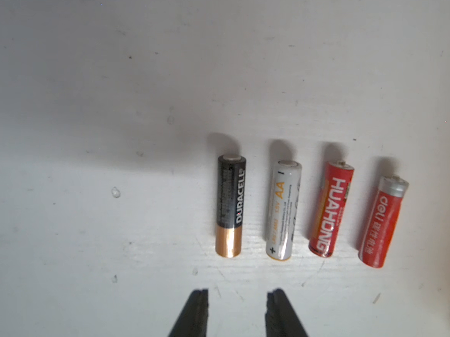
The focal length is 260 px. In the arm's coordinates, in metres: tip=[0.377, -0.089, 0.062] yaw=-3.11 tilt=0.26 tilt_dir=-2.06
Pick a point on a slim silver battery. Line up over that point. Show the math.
Slim silver battery: pixel (287, 170)
Spot straight below the gripper: (230, 243)
Error right in the picture ~ 0.028 m
Error up in the picture ~ 0.035 m
Picture right, in the arm's axes = (cos(yaw), sin(yaw)) = (cos(-3.11), sin(-3.11)) = (-1.000, -0.032)
Picture up, in the arm's axes = (-sin(yaw), cos(yaw)) = (0.032, -1.000)
Move = error right * picture right + error up * picture up = 0.028 * (-1.000, -0.032) + 0.035 * (0.032, -1.000) = (-0.027, -0.036) m
New position = tip + move = (0.377, -0.089) + (-0.027, -0.036) = (0.350, -0.125) m
Length of the move = sqrt((-0.027)**2 + (-0.036)**2) = 0.045 m
Lined up before the move (within 0.02 m)? 0.045 >= 0.02, so no
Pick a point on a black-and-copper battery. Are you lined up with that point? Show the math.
Black-and-copper battery: pixel (231, 163)
Spot straight below the gripper: (230, 243)
Error right in the picture ~ 0.001 m
Error up in the picture ~ 0.039 m
Picture right, in the arm's axes = (cos(yaw), sin(yaw)) = (cos(-3.11), sin(-3.11)) = (-1.000, -0.032)
Picture up, in the arm's axes = (-sin(yaw), cos(yaw)) = (0.032, -1.000)
Move = error right * picture right + error up * picture up = 0.001 * (-1.000, -0.032) + 0.039 * (0.032, -1.000) = (0.000, -0.039) m
New position = tip + move = (0.377, -0.089) + (0.000, -0.039) = (0.377, -0.128) m
Length of the move = sqrt(0.000**2 + (-0.039)**2) = 0.039 m
Lined up (within 0.02 m)? 0.039 >= 0.02, so no
